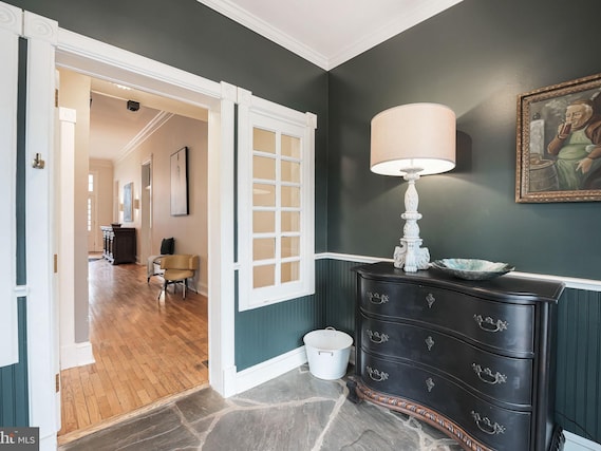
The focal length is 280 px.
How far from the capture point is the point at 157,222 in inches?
256

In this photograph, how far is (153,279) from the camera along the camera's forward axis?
234 inches

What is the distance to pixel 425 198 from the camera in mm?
2109

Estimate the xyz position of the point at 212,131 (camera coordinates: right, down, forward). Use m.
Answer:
(-0.66, -0.71, 2.14)

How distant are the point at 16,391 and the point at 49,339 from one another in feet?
0.82

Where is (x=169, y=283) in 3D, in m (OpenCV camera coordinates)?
(-2.39, 1.06, 5.18)

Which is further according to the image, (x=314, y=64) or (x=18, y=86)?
(x=314, y=64)

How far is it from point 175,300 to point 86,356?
1953 millimetres

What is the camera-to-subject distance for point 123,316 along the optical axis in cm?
377

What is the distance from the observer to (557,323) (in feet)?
4.98

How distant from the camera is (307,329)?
267 centimetres

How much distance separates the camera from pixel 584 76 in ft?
4.79

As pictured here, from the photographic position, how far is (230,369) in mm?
2095

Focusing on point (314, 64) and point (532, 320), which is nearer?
point (532, 320)

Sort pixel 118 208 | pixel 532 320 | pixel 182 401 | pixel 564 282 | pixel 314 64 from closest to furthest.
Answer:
1. pixel 532 320
2. pixel 564 282
3. pixel 182 401
4. pixel 314 64
5. pixel 118 208

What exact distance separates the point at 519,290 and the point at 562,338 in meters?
0.60

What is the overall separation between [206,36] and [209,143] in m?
0.71

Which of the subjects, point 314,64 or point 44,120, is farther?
point 314,64

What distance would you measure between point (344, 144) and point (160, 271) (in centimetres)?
484

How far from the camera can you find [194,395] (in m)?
2.09

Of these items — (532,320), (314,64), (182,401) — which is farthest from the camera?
(314,64)

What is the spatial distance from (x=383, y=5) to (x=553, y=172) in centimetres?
161

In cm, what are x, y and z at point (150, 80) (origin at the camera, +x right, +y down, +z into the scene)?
(-93, -89, 176)
